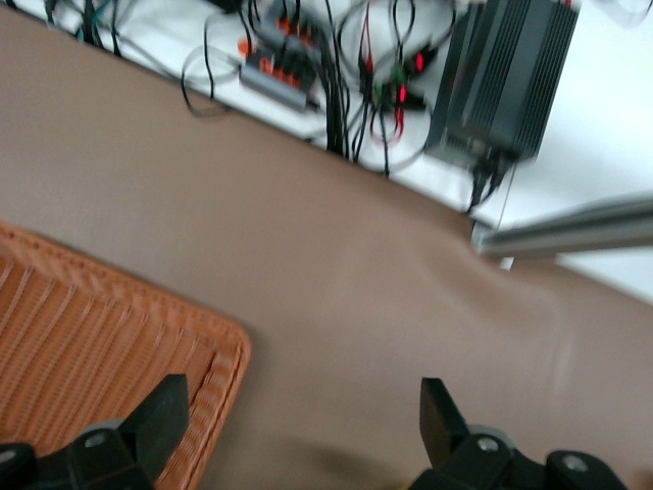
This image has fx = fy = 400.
distance from camera to point column 395, row 455: 538 millimetres
the brown basket at column 93, row 317 camera range: 457 millimetres
larger camera distance point column 165, row 243 or point column 174, row 393: point column 165, row 243
